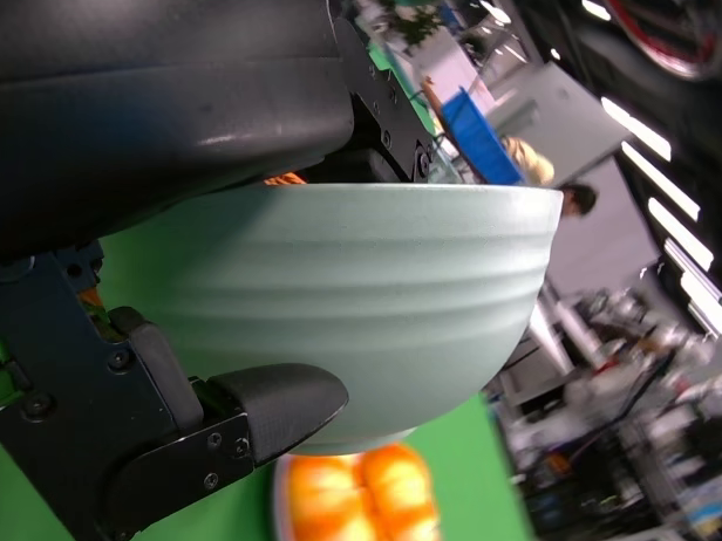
Q: how far between the point at (447, 50) and the point at (203, 283)
Answer in m.
A: 2.07 metres
Q: what is distance of the point at (686, 152) to the camera
Answer in m.
A: 4.64 metres
Q: how far the point at (686, 152) from the point at (699, 369)
Answer in m.
A: 3.28 metres
Q: Report the depth value at the point at (203, 283). Answer in m.
A: 0.10 metres
Q: Are the camera and the point at (509, 107) separated by more than 3.4 metres? (yes/no)
A: no
Q: I'd like to know the distance between the point at (708, 157) and the point at (509, 107). Answer in m.
A: 4.19 metres
